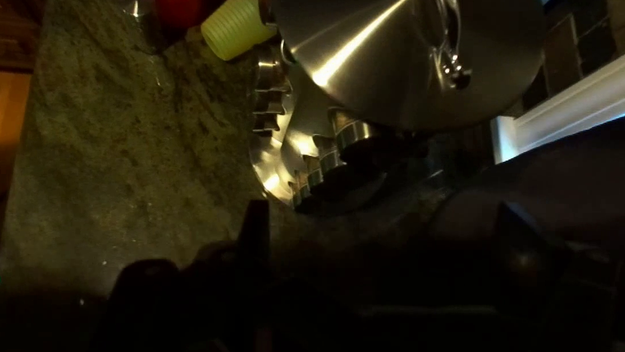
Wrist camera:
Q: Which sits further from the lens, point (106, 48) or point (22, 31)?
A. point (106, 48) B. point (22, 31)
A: B
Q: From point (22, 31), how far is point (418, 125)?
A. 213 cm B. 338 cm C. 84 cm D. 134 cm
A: D
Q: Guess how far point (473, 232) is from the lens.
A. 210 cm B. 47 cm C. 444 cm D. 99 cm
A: B
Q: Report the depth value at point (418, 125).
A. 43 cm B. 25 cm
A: B
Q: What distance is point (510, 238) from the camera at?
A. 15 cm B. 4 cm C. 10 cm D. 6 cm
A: A
